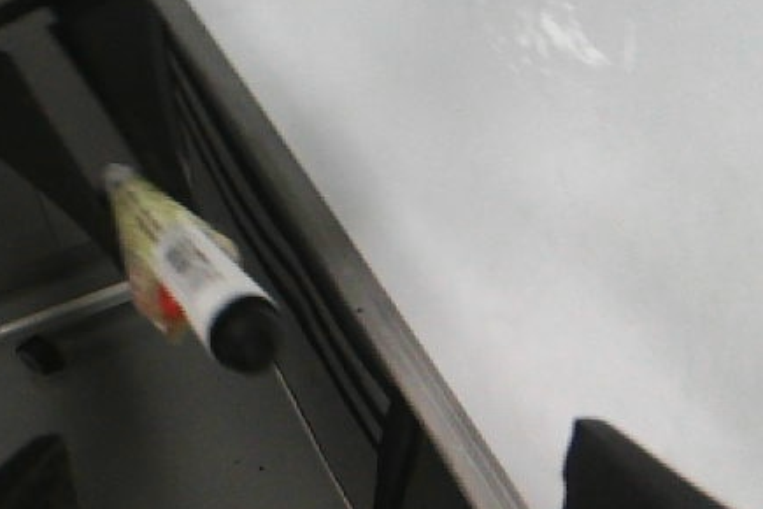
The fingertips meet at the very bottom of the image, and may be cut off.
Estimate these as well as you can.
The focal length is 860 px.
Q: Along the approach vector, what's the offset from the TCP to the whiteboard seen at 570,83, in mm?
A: Something like 236 mm.
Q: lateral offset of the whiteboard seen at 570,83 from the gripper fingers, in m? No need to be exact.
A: Looks like 0.10 m right.
